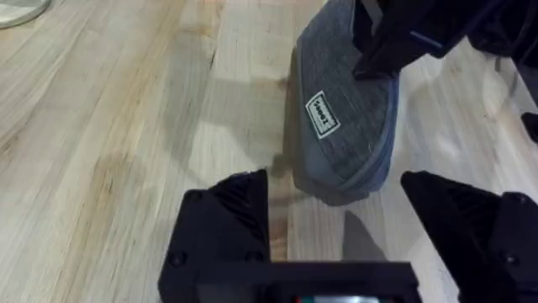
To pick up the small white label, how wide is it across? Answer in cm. 1.7 cm
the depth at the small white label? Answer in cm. 25.0 cm
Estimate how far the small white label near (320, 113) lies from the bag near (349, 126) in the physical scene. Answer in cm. 3.0 cm
